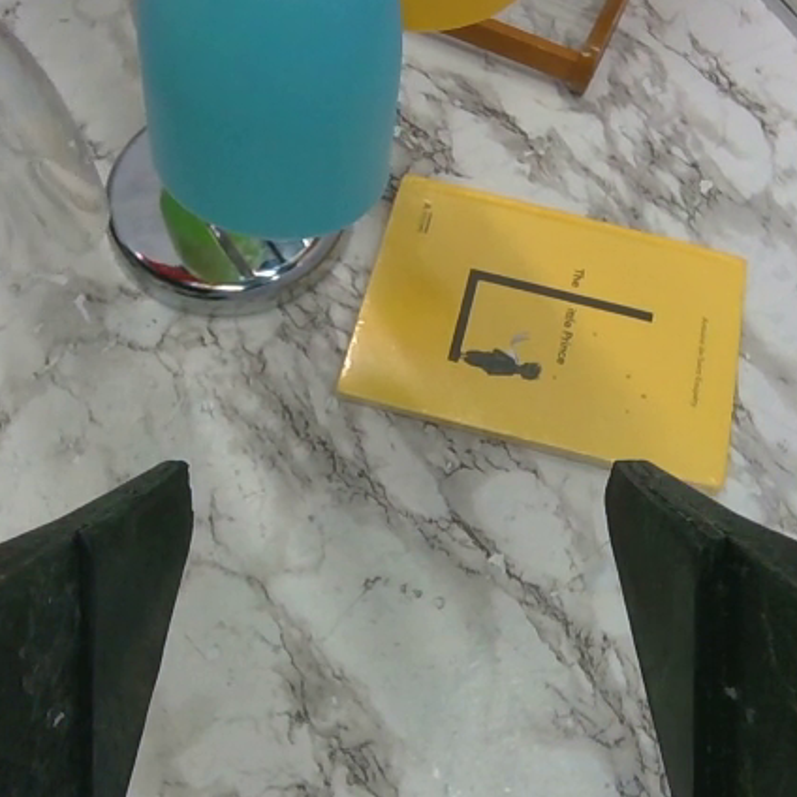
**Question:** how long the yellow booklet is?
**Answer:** 0.214 metres.

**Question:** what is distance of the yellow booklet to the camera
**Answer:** 0.421 metres.

